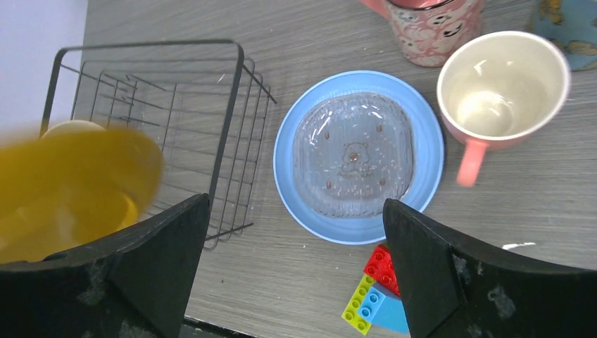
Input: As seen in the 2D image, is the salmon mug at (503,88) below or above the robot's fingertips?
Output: Above.
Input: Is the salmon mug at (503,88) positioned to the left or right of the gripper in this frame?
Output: right
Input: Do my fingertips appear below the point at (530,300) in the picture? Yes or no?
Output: No.
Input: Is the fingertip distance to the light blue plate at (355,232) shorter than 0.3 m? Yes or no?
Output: Yes.
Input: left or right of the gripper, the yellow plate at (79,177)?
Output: left
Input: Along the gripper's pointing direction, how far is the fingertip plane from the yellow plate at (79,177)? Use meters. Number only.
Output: 0.010
